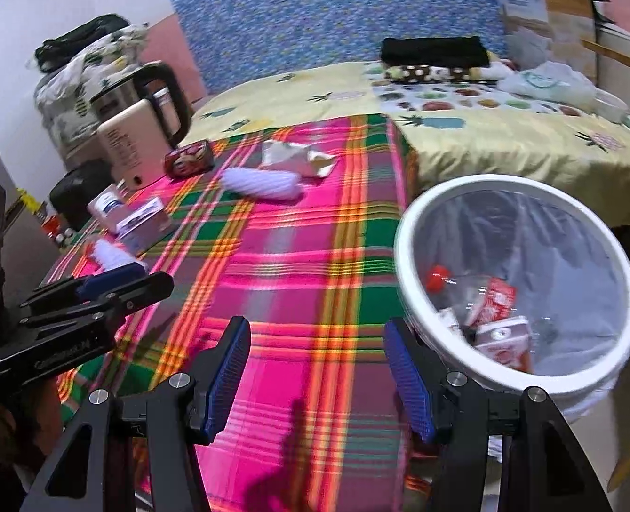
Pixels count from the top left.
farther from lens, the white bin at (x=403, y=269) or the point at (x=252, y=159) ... point at (x=252, y=159)
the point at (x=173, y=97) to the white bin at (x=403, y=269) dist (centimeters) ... 49.1
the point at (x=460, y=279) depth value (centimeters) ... 26.5
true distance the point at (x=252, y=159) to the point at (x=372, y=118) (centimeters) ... 20.9
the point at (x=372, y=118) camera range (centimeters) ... 43.7
